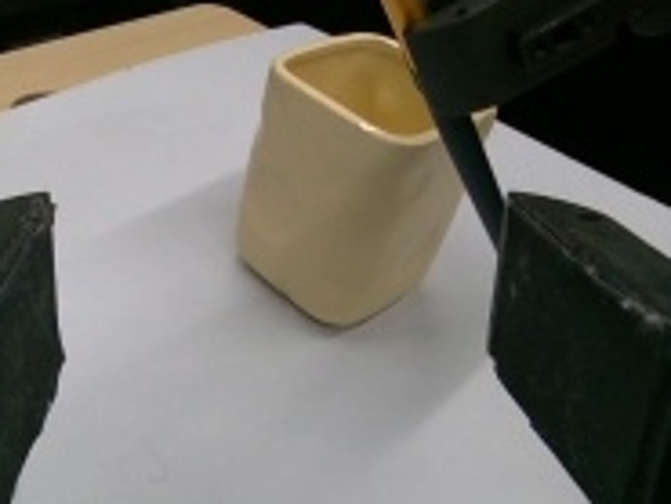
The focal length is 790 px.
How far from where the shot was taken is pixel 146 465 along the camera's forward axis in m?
0.301

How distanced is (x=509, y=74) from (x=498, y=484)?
21.9 cm

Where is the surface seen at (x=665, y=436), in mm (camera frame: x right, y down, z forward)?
(31, 17, 79)

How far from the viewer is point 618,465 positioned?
8.4 centimetres

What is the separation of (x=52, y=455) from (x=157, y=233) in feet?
0.486

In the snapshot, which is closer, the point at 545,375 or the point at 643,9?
the point at 545,375

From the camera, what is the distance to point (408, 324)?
15.90 inches

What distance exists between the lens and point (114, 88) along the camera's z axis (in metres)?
0.512

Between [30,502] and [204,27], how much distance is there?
1.589ft

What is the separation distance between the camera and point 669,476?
0.264 feet

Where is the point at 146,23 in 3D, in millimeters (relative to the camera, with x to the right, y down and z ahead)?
(-161, -194, 651)

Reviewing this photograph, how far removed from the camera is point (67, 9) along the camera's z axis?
3.728 feet

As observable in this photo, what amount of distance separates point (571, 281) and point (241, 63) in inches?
20.46

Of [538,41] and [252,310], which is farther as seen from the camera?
[252,310]

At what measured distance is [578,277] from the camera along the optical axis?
89 mm

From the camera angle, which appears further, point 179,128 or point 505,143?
point 505,143

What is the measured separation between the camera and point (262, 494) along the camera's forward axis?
0.306 meters

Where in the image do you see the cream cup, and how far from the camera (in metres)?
(350,179), 0.335 metres
